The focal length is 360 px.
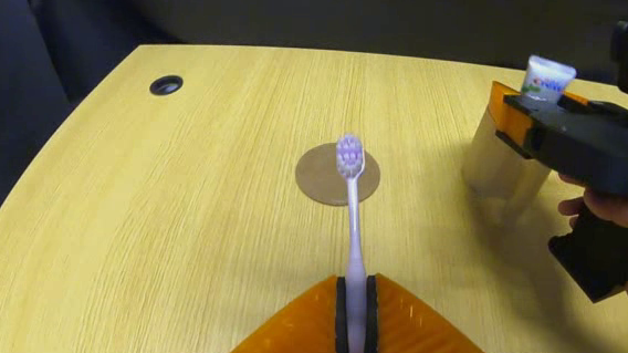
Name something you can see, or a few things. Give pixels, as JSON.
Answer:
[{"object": "toothbrush", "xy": [351, 220]}]

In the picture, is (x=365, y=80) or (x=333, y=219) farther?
(x=365, y=80)

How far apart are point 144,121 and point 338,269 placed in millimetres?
357

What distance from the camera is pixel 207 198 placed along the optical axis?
377mm

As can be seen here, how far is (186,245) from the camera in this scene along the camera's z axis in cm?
33.5

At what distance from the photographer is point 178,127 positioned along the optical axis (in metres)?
0.459

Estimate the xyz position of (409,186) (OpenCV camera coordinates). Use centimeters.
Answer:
(10.8, 1.4, 39.2)

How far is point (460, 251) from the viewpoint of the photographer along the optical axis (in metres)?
0.328

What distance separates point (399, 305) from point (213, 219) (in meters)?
0.270

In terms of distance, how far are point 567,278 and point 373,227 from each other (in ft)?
0.730

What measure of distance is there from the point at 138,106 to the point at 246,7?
0.264 m

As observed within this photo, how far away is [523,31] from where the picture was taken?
0.509 m

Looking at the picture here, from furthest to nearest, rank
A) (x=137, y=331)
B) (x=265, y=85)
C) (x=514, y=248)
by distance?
(x=265, y=85), (x=514, y=248), (x=137, y=331)

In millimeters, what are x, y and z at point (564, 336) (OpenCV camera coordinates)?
(228, 186, 244)

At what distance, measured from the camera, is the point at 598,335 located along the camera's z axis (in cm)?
23.6

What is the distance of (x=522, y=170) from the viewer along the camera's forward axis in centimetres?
30.6

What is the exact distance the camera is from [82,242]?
1.062 feet

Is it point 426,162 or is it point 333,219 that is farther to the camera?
point 426,162
